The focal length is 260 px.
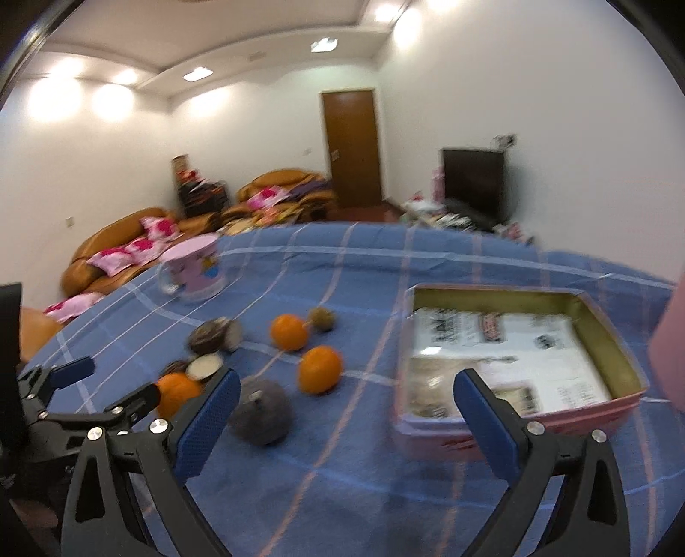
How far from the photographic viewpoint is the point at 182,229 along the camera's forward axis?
2875 mm

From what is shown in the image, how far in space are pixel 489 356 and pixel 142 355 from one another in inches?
15.05

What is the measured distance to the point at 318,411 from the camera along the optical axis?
18.6cm

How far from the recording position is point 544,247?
1099 millimetres

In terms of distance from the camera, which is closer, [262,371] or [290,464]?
[290,464]

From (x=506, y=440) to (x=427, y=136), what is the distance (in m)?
2.897

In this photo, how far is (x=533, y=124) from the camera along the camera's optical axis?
907 millimetres

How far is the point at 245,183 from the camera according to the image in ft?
12.548

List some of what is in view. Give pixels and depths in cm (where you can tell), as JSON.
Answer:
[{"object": "purple fruit", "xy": [261, 411], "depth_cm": 14.4}, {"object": "pink tin", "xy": [605, 342]}, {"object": "pink kettle", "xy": [668, 342]}]

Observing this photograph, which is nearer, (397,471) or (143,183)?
(397,471)

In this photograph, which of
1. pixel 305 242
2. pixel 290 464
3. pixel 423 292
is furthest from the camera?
pixel 305 242

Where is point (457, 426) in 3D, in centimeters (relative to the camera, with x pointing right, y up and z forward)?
(6.0, -7.0, 11.9)

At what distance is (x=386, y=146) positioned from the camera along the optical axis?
3.713 meters

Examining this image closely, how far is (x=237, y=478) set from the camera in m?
0.134

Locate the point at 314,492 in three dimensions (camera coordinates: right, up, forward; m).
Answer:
(-0.018, -0.120, 0.126)

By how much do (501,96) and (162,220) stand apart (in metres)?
3.492

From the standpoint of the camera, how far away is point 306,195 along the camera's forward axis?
330.3 centimetres

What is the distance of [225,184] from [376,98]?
2.873m
